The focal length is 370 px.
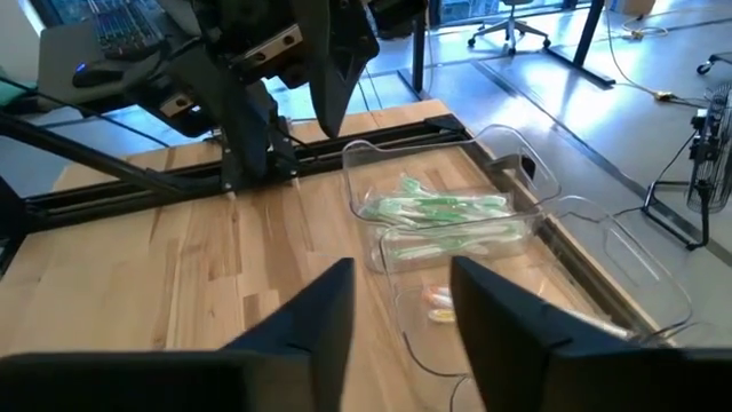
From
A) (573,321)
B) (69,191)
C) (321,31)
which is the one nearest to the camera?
(573,321)

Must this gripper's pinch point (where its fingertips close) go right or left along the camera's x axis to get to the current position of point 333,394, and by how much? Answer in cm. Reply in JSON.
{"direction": "left", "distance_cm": 1.9}

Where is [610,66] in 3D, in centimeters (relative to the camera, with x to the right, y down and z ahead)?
(189.7, -111.3, 293.7)

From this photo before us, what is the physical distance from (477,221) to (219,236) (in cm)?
36.9

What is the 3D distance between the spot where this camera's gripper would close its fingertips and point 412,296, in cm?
35.6

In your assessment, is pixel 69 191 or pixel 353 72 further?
pixel 69 191

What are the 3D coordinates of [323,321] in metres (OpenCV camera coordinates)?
(-0.009, 0.021, 0.066)

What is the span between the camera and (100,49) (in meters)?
0.904

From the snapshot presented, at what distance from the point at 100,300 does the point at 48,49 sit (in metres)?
0.883

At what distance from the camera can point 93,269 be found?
0.503m

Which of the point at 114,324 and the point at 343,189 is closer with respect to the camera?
the point at 114,324

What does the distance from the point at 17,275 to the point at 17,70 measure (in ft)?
11.020

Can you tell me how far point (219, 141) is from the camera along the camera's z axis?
0.720 metres

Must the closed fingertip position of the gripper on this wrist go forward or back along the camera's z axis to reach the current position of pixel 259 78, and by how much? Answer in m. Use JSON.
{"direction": "forward", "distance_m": 0.144}

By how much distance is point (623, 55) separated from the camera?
3.086 m

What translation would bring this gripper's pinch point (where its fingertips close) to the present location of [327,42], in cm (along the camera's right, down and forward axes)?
(-3.6, -11.0, 9.7)

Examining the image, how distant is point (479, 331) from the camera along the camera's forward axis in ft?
0.273

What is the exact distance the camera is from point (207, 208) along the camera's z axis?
0.587 metres

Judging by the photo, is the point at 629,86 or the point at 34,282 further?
the point at 629,86

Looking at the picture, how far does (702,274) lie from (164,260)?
185.0cm

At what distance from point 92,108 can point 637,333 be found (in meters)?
1.008

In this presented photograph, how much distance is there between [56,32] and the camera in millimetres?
1057

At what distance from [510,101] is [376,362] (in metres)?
2.600

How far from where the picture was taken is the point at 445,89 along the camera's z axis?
281.4 cm

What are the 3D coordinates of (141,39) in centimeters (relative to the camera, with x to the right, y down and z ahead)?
(-58.6, -41.9, 92.2)

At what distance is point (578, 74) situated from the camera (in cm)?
290.2

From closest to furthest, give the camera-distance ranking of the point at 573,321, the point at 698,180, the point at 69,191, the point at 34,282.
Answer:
the point at 573,321 < the point at 34,282 < the point at 69,191 < the point at 698,180
